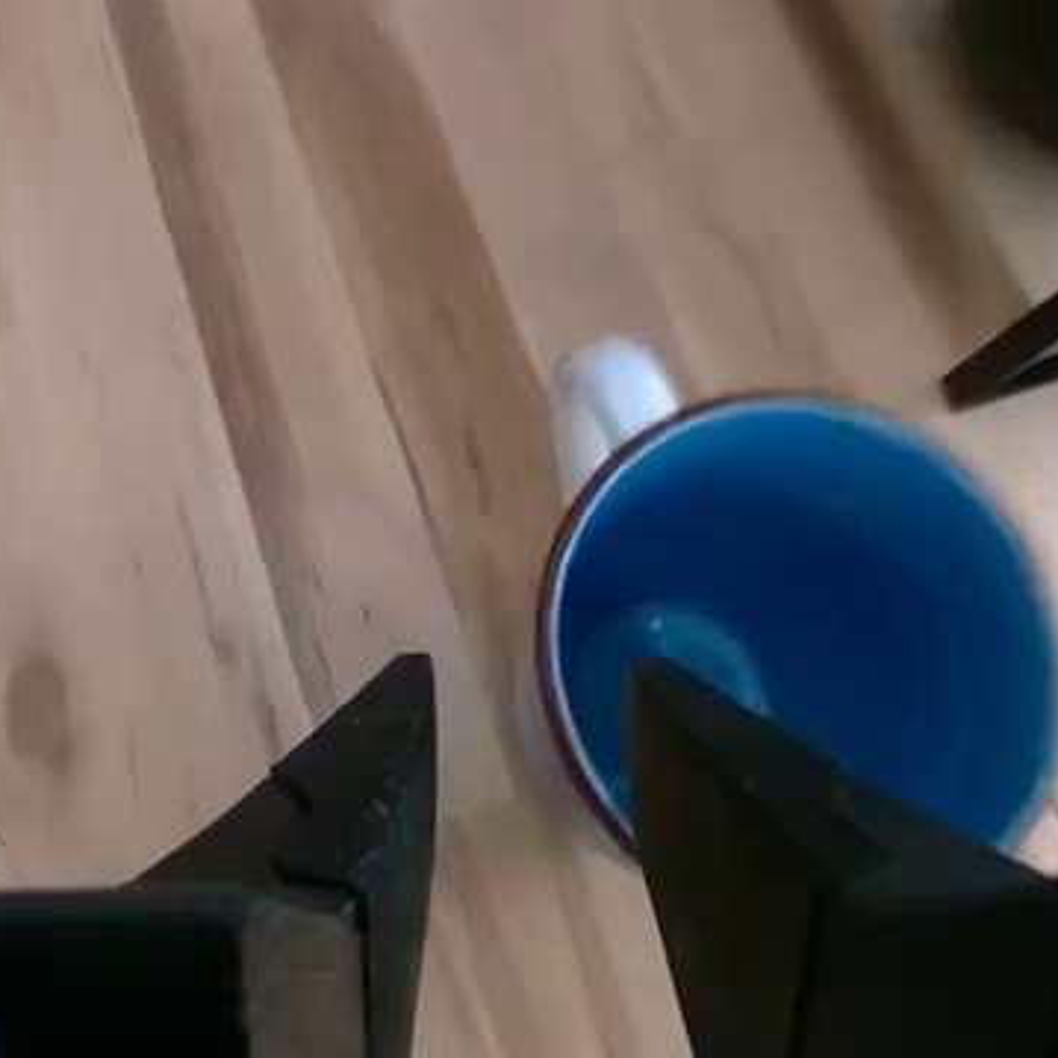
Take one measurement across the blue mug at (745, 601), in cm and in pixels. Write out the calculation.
True size ≈ 8.4 cm
Endpoints: (537, 601), (1044, 601)
Size in pixels = 1044 - 537 = 507 px
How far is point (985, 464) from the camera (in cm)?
27.3
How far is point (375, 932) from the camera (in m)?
0.061
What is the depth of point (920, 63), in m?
0.260
